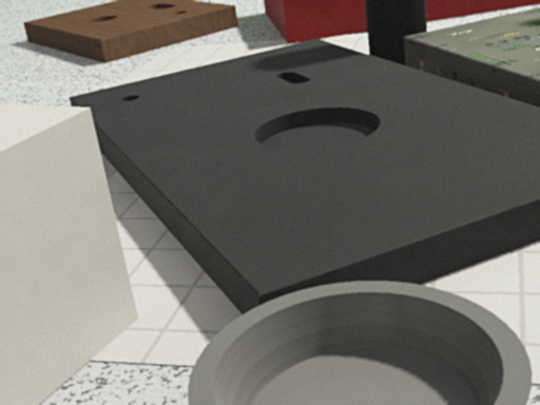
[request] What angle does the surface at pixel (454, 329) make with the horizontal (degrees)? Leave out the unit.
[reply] 69
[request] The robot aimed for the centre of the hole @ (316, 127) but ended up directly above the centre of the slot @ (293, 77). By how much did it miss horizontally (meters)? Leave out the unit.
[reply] 0.070
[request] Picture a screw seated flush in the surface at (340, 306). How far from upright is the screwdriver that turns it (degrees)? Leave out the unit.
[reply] 69
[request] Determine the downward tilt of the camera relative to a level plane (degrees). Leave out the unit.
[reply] 23
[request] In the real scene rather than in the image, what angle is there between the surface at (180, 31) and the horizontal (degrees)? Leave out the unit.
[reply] 90
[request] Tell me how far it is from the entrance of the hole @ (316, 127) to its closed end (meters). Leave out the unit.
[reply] 0.006
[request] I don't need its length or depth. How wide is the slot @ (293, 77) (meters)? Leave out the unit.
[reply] 0.009
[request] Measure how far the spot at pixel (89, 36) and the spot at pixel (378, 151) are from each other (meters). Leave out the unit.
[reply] 0.288
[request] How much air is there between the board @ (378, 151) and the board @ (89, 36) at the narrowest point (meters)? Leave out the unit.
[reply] 0.110
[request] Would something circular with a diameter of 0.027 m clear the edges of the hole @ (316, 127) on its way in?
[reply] Yes.
